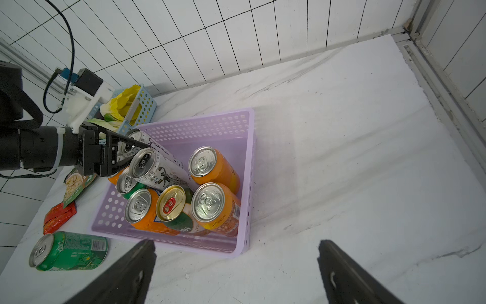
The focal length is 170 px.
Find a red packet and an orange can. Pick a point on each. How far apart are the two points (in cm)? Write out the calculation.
Red packet: at (58, 215), depth ≈ 51.9 cm
Orange can: at (216, 204), depth ≈ 24.3 cm
Difference in the image plane ≈ 52.8 cm
Depth difference = 51.9 - 24.3 = 27.6 cm
Total distance = sqrt(difference in the image plane^2 + depth difference^2) = sqrt(52.8^2 + 27.6^2) = 59.6 cm
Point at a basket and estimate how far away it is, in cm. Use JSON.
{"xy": [225, 131], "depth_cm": 42.0}
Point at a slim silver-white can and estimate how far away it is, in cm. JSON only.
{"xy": [152, 170], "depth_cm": 28.1}
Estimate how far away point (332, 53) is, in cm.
45.9
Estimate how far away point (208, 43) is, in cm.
51.5
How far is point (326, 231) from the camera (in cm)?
28.0
